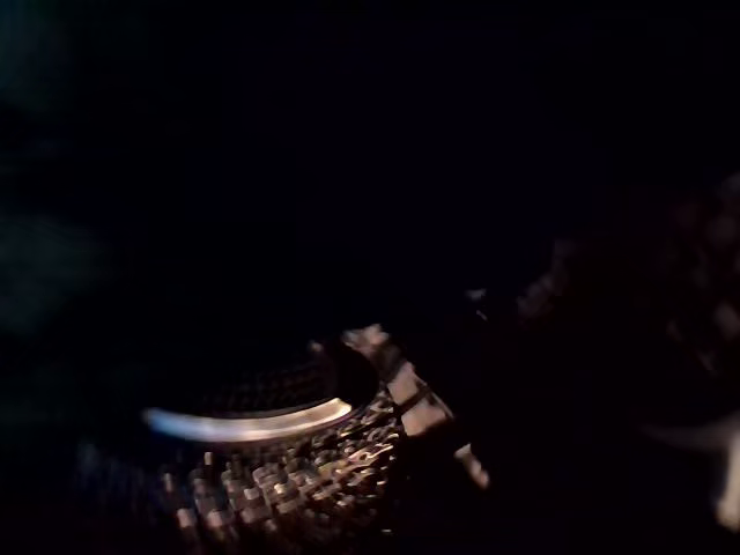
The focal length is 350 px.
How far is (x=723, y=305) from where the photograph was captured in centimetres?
11.6

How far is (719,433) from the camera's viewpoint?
11.2 cm
